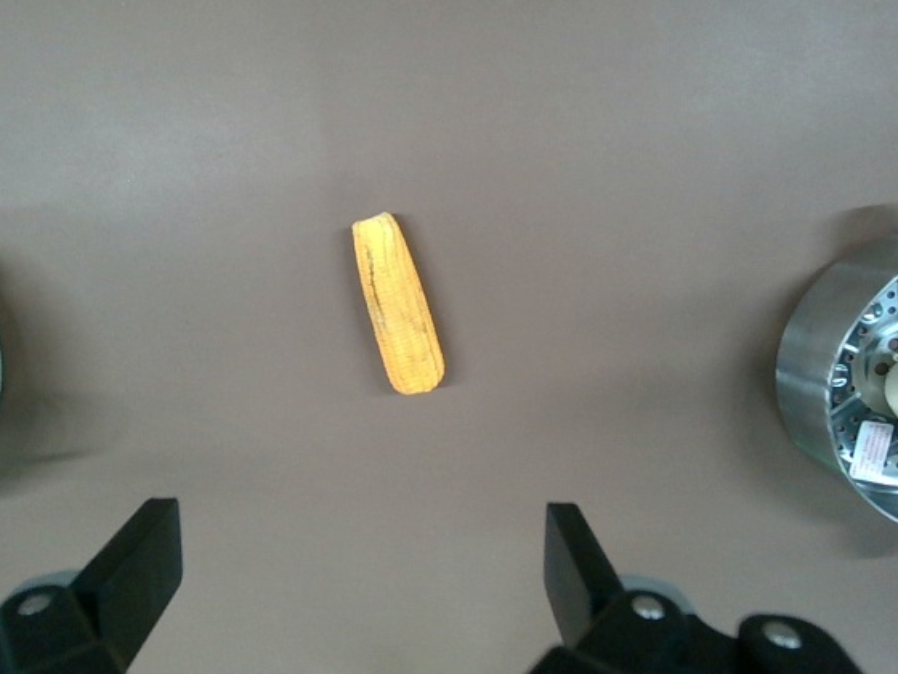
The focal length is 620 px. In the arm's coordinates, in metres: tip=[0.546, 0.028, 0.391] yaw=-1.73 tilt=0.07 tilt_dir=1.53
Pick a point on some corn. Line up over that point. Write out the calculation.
Corn: at (398, 304)
Spot straight below the gripper: (420, 310)
Gap right in the image: about -0.017 m
Gap up in the image: about 0.006 m
Image right, in the arm's axes = (cos(yaw), sin(yaw)) = (cos(-1.73), sin(-1.73)) = (-0.159, -0.987)
Image up, in the arm's axes = (-sin(yaw), cos(yaw)) = (0.987, -0.159)
Move = gap right * image right + gap up * image up = -0.017 * (-0.159, -0.987) + 0.006 * (0.987, -0.159) = (0.009, 0.016) m
Goal = tip + move = (0.546, 0.028) + (0.009, 0.016) = (0.555, 0.044) m
Length of the move = sqrt(0.009^2 + 0.016^2) = 0.018 m
Lined up already (within 0.02 m)? 0.018 < 0.02, so yes
